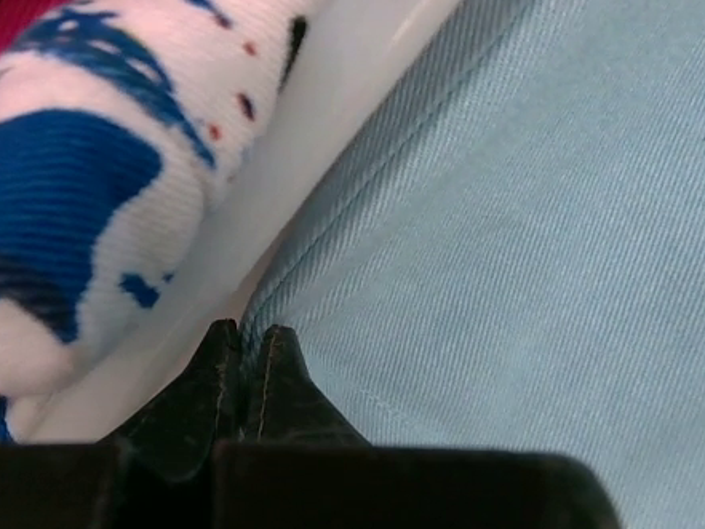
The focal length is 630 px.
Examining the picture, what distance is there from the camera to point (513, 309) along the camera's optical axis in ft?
0.507

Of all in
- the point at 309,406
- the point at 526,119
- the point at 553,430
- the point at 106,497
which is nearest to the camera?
the point at 106,497

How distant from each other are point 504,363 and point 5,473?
0.139 m

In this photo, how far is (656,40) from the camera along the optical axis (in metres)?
0.135

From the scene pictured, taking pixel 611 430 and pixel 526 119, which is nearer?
pixel 526 119

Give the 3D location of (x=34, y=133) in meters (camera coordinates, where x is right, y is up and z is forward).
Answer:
(-0.038, 0.016, 0.071)

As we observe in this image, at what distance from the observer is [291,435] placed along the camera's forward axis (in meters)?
0.083

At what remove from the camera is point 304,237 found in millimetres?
137

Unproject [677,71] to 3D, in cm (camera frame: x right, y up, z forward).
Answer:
(6.7, 4.0, 13.9)

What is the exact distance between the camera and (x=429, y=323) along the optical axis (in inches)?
6.01

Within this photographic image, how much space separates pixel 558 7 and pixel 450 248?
54 mm

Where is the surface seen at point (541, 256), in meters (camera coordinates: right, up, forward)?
(0.043, 0.002, 0.150)

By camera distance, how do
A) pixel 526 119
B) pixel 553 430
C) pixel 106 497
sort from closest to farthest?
pixel 106 497 < pixel 526 119 < pixel 553 430

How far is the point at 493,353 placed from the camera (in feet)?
0.517

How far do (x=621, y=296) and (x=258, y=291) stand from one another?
0.278 feet

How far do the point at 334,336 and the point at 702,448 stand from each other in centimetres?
9.7

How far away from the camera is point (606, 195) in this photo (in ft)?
0.483

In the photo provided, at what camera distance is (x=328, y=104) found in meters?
0.113

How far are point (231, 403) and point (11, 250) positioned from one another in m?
0.042

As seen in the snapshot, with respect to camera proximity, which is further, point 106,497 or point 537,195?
point 537,195

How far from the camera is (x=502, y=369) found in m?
0.159
